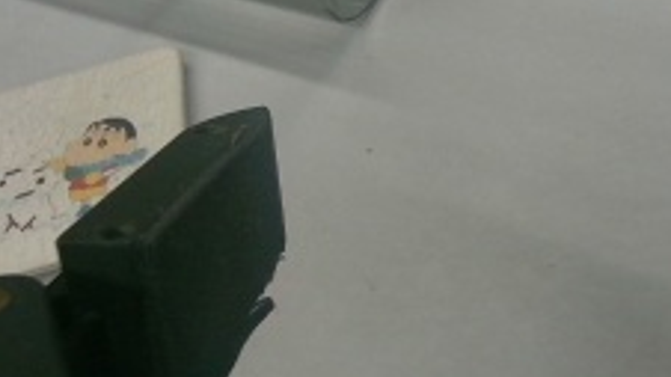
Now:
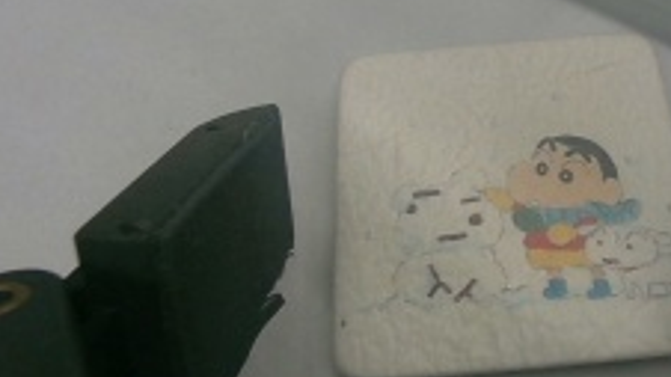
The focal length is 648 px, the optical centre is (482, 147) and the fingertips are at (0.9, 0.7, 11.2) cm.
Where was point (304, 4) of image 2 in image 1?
out of view
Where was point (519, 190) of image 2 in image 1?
[71, 157]
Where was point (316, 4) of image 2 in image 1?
out of view
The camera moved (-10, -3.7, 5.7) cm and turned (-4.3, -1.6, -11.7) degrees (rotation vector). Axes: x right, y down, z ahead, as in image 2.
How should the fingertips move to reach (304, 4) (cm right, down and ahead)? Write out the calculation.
In image 1: out of view, so can't triangulate
Depth ≈ 13.1 cm
Right of the camera = (x - centre x) · depth / focal length = (304 - 482) · 13.1 / 648 = -3.6 cm
Down from the camera = (y - centre y) · depth / focal length = (4 - 147) · 13.1 / 648 = -2.9 cm
Offset = (right, down, depth) - fingertips = (-3.6, -2.9, 13.1) - (0.9, 0.7, 11.2) = (-4.5, -3.6, 1.9) cm
If I closed now, would that point be between the fingertips? no
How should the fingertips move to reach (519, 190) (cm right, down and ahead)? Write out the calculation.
In image 1: (71, 157)
Lens distortion: small
With the camera's turn undone = (71, 157) rotated by (4.3, 1.6, 11.7) degrees = (105, 28)
Shift in x = 105 - 519 = -414 px
Pixels from centre = 105 - 482 = -377 px
Depth = (focal length · move right - pixels from centre · move ahead) / shift = (648 · (-10) - (-377) · 5.7) / (-414) = (-6480 - (-2148.9)) / (-414) = -4331.1 / (-414) = 10.5 cm
Right of the camera = (x - centre x) · depth / focal length = (519 - 482) · 10.5 / 648 = 0.6 cm
Down from the camera = (y - centre y) · depth / focal length = (190 - 147) · 10.5 / 648 = 0.7 cm
Offset = (right, down, depth) - fingertips = (0.6, 0.7, 10.5) - (0.9, 0.7, 11.2) = (-0.3, 0.0, -0.7) cm
If I closed now, would that point be between the fingertips? yes
